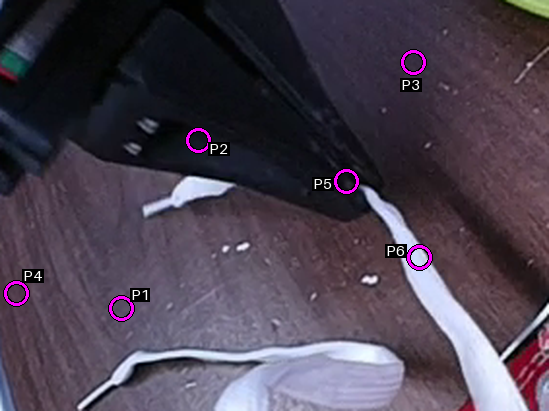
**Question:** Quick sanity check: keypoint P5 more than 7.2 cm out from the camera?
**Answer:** yep

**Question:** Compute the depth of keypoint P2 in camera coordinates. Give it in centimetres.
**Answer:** 17.8 cm

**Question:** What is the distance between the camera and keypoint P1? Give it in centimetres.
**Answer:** 24.8 cm

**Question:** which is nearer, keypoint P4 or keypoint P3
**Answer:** keypoint P3

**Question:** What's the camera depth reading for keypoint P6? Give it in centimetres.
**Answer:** 19.0 cm

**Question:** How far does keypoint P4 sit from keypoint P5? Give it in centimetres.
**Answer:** 18.5 cm

